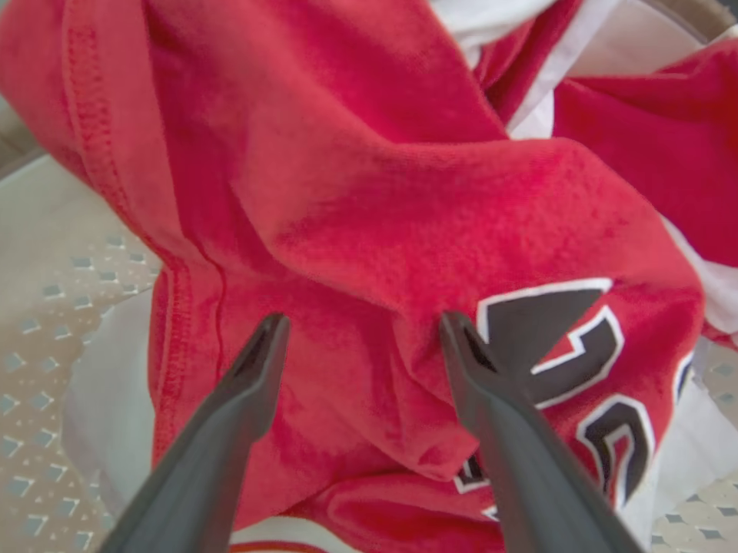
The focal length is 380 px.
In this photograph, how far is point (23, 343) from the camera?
0.125 metres

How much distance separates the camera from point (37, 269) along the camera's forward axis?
0.122 meters

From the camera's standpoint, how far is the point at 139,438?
0.152m

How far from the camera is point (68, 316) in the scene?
0.144 meters

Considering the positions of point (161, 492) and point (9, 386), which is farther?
point (9, 386)

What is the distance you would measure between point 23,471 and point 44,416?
22 mm

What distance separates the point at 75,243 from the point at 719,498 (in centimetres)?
26.0

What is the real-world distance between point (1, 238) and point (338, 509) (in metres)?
0.139

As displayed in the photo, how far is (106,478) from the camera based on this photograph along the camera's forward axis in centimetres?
14.1

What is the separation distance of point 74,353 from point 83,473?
0.157 feet

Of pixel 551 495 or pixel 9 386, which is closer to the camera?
pixel 551 495

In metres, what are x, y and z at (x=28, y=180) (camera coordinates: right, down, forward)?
(-0.095, -0.027, 0.100)

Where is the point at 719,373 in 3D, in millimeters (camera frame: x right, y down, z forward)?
(160, 44, 168)

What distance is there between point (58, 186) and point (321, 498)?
13.4cm

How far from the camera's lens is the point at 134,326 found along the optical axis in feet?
0.541

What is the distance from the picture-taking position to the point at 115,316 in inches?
6.41

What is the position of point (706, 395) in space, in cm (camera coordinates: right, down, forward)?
(15.5, 5.5, 16.9)

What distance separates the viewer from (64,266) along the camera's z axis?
0.428 feet

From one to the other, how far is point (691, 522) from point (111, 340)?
0.249 meters

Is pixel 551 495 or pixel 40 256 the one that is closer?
pixel 551 495

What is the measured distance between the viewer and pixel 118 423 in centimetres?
15.1
